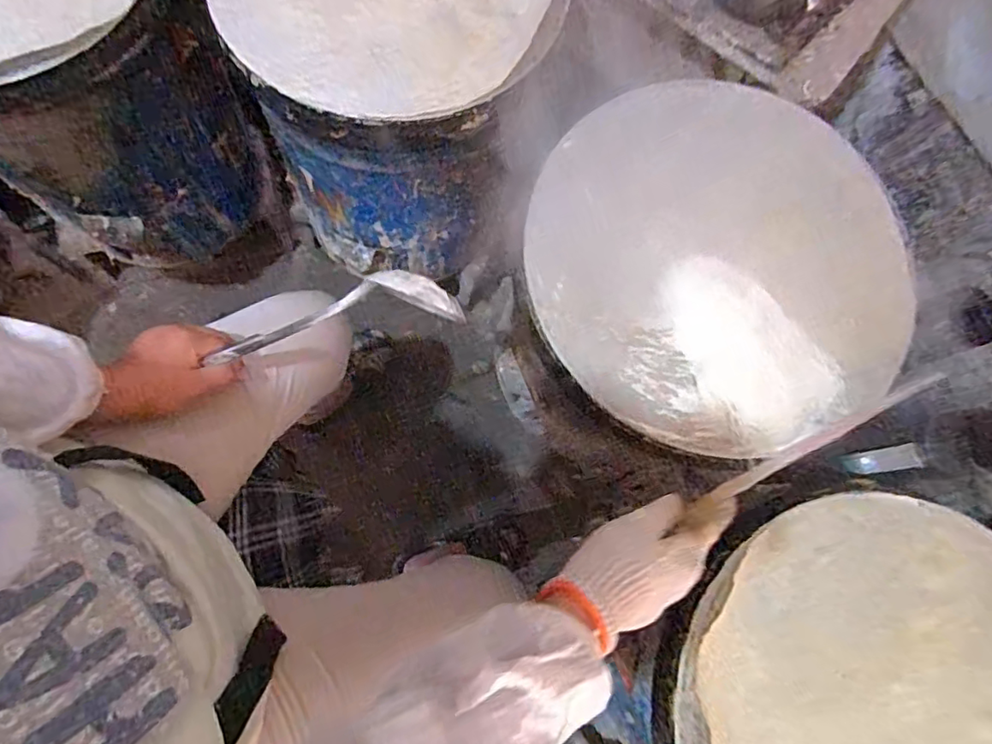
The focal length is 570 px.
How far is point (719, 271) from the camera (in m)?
0.53
